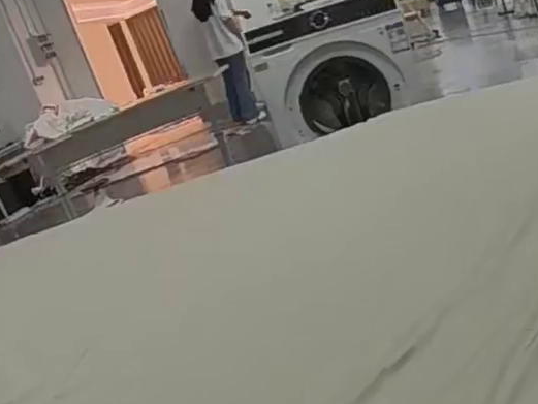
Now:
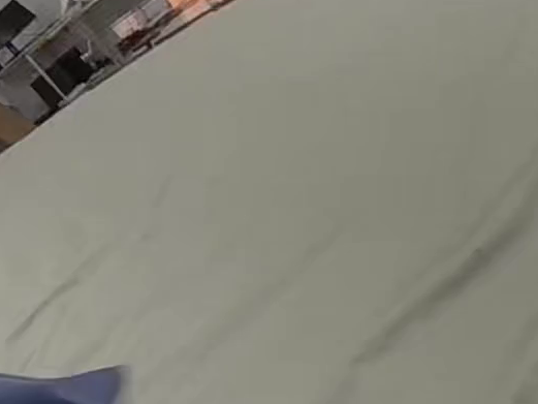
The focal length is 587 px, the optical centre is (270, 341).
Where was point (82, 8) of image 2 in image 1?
[44, 145]
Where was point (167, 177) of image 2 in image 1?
[86, 347]
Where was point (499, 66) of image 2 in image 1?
[347, 315]
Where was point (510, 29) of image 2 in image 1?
[367, 282]
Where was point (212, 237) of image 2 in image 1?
out of view
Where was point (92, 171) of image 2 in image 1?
[24, 320]
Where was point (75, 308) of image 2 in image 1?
out of view
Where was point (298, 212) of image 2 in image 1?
out of view
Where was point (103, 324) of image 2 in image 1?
out of view
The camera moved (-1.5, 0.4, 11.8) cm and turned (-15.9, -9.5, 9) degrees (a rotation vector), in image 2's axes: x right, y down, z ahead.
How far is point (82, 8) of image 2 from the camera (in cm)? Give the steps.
In image 1: (44, 145)
Lens distortion: too large to triangulate
Depth ≈ 196.2 cm
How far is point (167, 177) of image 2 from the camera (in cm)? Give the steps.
In image 1: (86, 347)
Lens distortion: too large to triangulate
Depth ≈ 49.8 cm
